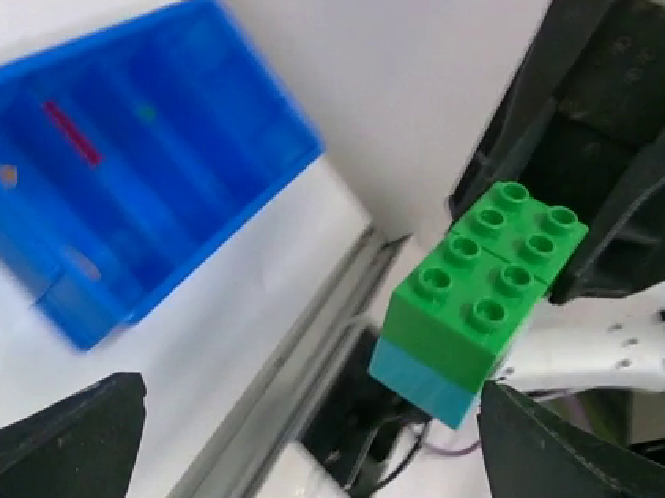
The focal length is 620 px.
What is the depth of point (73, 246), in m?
0.515
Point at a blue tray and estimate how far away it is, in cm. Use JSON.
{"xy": [109, 155], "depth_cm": 56.7}
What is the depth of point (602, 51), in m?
0.234
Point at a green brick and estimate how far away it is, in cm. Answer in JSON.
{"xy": [460, 308], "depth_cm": 15.5}
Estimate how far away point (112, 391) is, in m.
0.131
